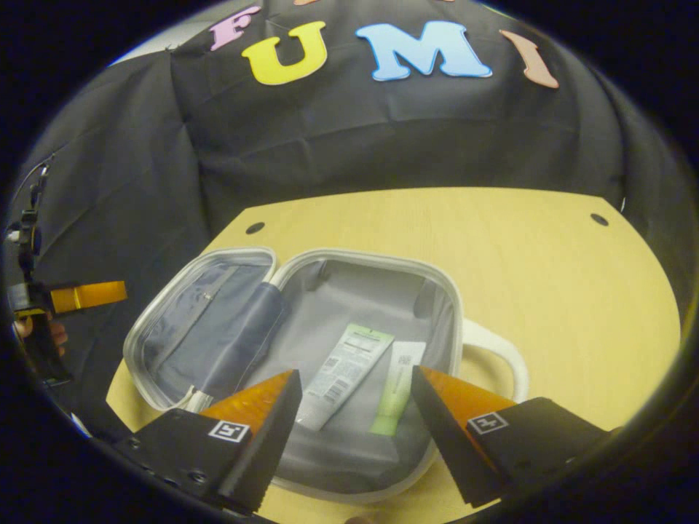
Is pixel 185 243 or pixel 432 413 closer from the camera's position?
pixel 432 413

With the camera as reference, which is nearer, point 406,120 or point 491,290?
point 491,290

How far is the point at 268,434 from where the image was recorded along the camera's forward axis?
2.48 inches

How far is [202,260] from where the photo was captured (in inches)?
14.32

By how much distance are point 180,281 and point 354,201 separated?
440 millimetres

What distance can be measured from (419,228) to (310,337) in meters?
0.297

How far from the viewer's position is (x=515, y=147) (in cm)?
48.1

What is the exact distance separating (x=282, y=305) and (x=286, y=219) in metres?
0.356

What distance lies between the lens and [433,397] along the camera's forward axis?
0.314ft

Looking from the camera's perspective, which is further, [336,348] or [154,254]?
[154,254]

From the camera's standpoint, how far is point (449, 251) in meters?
0.358

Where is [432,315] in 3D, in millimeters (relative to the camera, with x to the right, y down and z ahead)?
(92, 67, 242)

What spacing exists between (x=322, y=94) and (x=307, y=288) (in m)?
0.671

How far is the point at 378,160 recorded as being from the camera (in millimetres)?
651

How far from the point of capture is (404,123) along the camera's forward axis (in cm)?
55.0

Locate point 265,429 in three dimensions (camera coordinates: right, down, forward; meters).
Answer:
(-0.034, 0.075, 0.065)

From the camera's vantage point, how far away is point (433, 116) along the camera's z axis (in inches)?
20.01

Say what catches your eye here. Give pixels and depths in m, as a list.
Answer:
- suitcase [364, 260]: 0.275 m
- white-and-green tube [397, 390]: 0.191 m
- table [539, 276]: 0.269 m
- white labelled tube [344, 375]: 0.218 m
